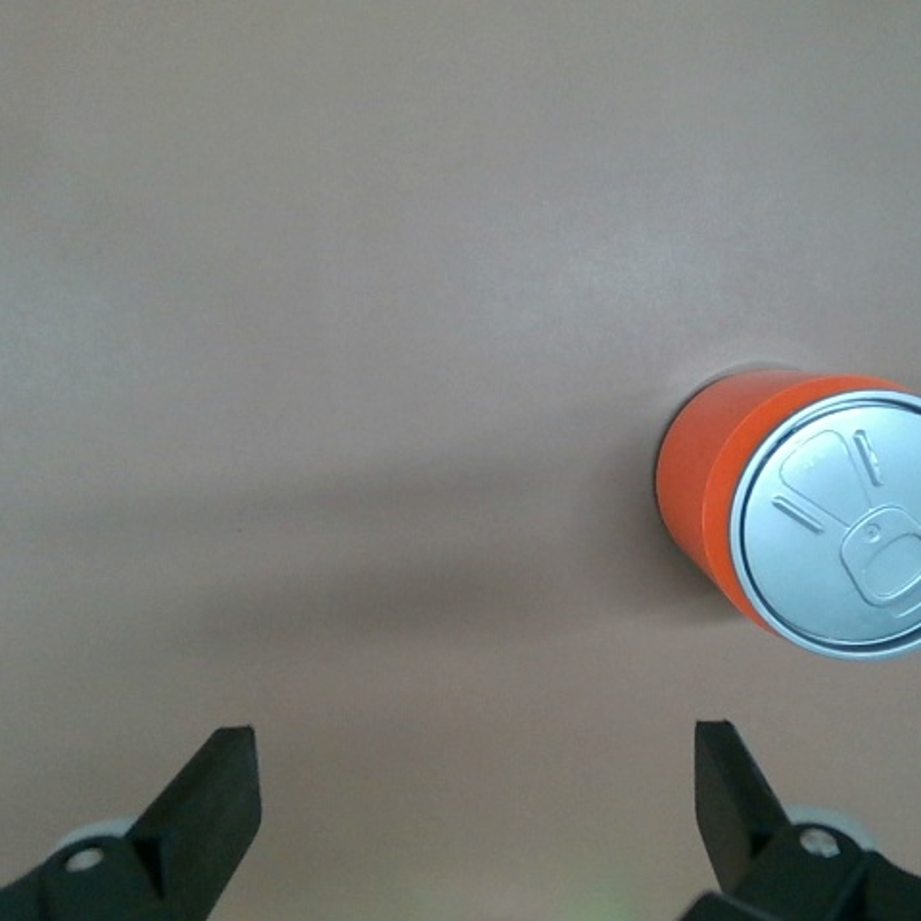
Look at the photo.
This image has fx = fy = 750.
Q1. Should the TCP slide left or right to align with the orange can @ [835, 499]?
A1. I'm going with right.

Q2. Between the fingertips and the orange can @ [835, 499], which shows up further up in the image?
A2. In the image, the orange can @ [835, 499] appears further up.

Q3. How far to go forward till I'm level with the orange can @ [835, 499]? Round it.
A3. Close to 11 inches.

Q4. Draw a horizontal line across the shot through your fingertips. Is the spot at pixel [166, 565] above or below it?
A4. The spot at pixel [166, 565] appears above the fingertips in the shot.

